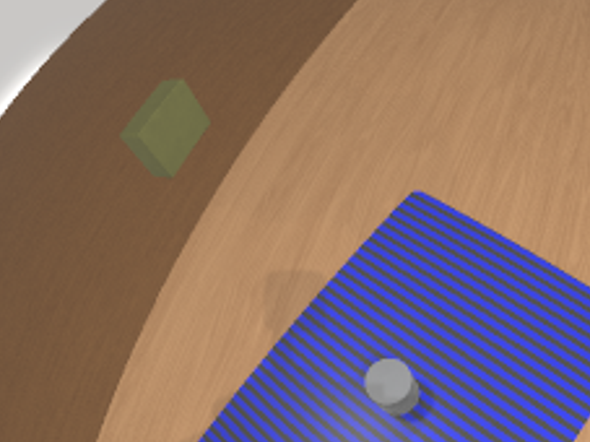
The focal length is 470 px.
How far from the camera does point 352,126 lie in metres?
0.615

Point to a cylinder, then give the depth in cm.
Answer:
(391, 386), 35.6 cm

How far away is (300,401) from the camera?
42.3cm

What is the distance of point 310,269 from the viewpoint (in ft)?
1.659

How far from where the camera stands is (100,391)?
160.3cm

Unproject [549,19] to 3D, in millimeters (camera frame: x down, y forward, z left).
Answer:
(-341, 634, -367)

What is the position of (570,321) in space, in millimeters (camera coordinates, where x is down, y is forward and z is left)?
(84, 365, -244)

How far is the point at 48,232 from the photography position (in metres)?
2.329

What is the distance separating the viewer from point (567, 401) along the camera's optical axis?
32.6 centimetres

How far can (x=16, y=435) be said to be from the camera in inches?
66.37

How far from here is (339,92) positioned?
669 millimetres
